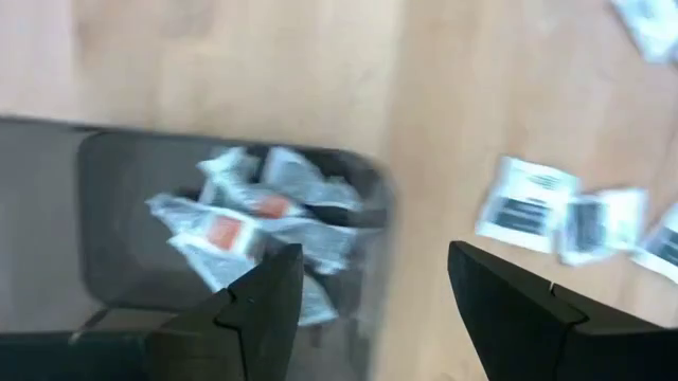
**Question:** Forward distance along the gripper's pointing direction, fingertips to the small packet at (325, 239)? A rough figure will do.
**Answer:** 9 cm from the fingertips.

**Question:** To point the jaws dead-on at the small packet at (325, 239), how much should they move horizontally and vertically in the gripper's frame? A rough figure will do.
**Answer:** Move the gripper 2 cm left and 4 cm down.

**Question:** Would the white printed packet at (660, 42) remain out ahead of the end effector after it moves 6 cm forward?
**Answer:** yes

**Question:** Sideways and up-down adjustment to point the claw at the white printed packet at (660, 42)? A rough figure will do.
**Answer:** I'd say 18 cm right and 7 cm up.

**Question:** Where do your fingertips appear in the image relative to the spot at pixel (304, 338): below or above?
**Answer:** The fingertips appear above the spot at pixel (304, 338) in the image.

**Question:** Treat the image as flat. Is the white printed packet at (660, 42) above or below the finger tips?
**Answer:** The white printed packet at (660, 42) appears above the finger tips in the image.

